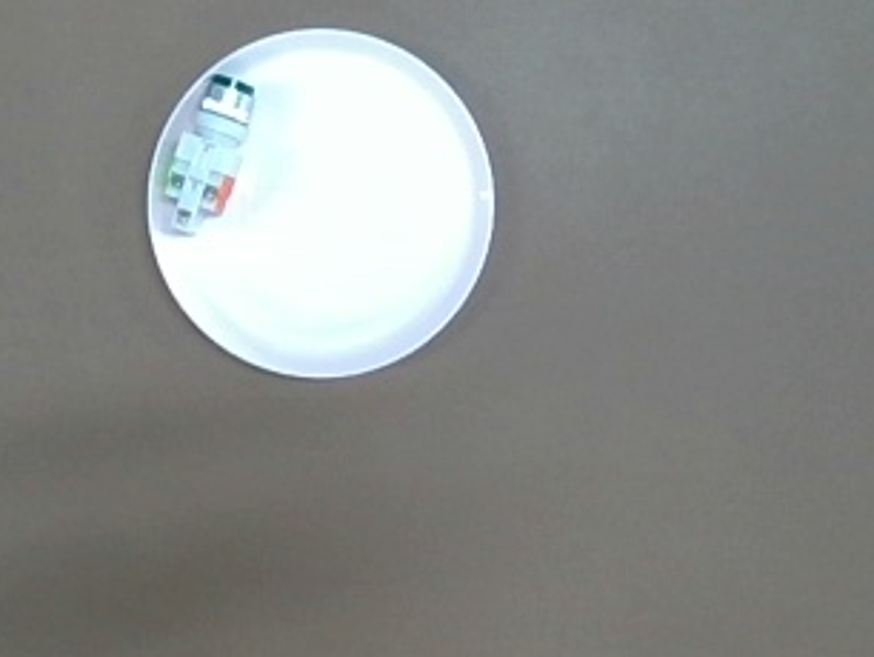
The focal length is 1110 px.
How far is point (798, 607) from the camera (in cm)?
62.4
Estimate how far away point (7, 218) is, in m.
0.610
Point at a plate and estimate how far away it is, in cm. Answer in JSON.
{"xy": [344, 249], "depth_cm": 60.6}
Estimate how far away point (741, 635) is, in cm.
62.7
